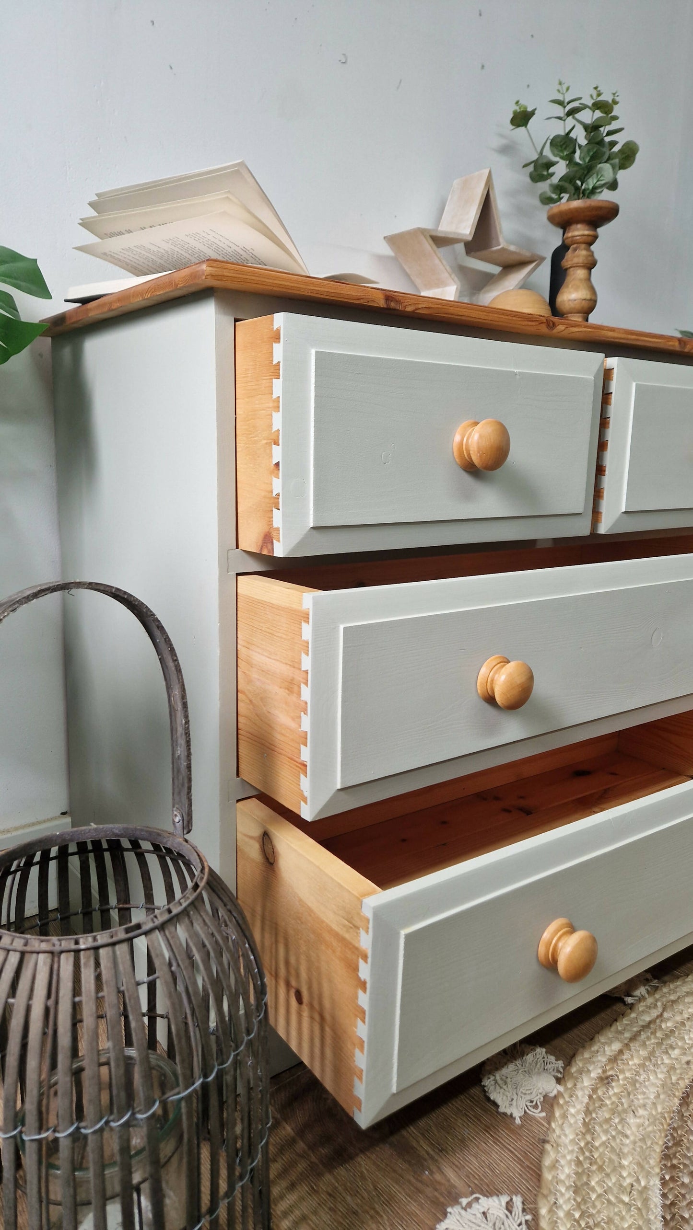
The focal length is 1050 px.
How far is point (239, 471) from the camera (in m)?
0.778
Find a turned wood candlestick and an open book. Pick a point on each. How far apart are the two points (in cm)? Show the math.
Turned wood candlestick: pixel (580, 252), depth ≈ 120.5 cm
Open book: pixel (188, 229), depth ≈ 79.5 cm
Offset in the image plane ≈ 40.8 cm
Depth offset = 120.5 − 79.5 = 41.0 cm
Straight-line distance = √(offset in the image plane² + depth offset²) = √(40.8² + 41.0²) = 57.8 cm
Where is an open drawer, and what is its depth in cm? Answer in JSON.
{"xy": [400, 438], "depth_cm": 77.6}
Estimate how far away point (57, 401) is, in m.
1.042
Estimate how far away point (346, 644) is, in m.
0.715
